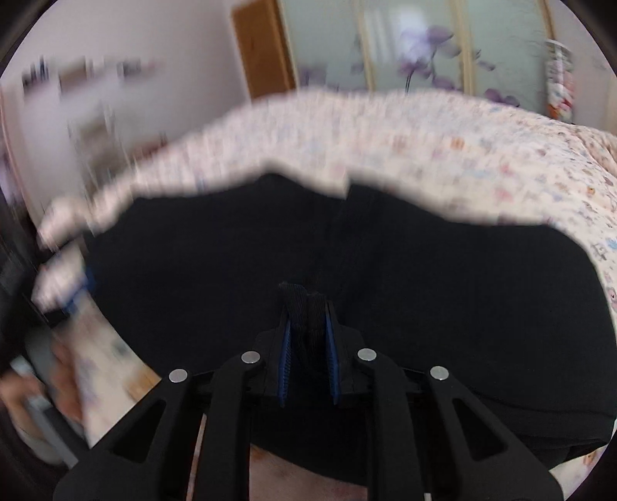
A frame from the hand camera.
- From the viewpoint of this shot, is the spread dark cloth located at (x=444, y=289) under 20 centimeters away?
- yes
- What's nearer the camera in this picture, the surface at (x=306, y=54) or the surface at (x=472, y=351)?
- Weighing the surface at (x=306, y=54) against the surface at (x=472, y=351) for camera distance, the nearer is the surface at (x=472, y=351).
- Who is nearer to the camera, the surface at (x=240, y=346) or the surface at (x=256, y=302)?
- Between the surface at (x=240, y=346) and the surface at (x=256, y=302), the one that comes first in depth is the surface at (x=240, y=346).
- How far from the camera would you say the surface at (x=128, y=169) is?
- The surface at (x=128, y=169) has a depth from the camera of 145.5 centimeters.
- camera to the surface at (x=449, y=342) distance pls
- Measured from the camera, the surface at (x=449, y=342) is 11.1 centimeters away.
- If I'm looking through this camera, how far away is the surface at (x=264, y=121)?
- Seen from the camera, the surface at (x=264, y=121) lies at a depth of 66.7 centimeters.
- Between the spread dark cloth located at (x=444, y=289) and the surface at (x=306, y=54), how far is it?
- Straight-line distance, the surface at (x=306, y=54) to the spread dark cloth located at (x=444, y=289): 236.5 centimeters.
